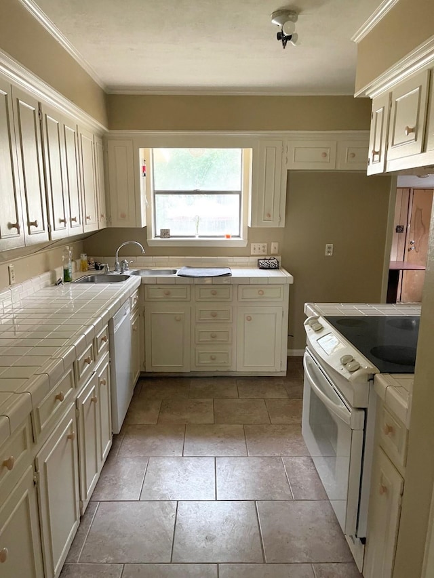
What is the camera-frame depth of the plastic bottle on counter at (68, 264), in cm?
322.9
